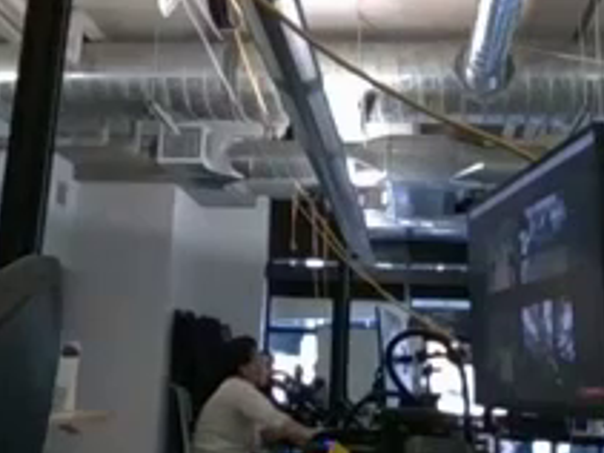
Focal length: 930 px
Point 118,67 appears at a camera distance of 453 cm.
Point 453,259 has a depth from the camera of 560 cm.
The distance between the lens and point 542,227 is 134 cm.
